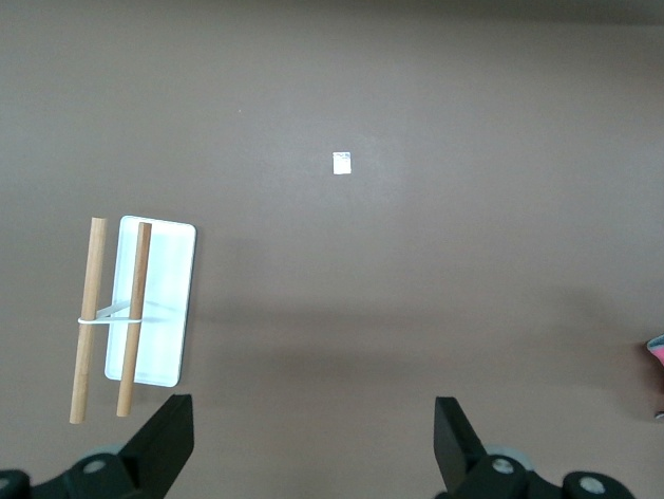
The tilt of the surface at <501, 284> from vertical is 90°.
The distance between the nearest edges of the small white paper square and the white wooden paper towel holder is 0.214 m.
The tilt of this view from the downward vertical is 4°.
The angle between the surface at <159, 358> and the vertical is 89°.
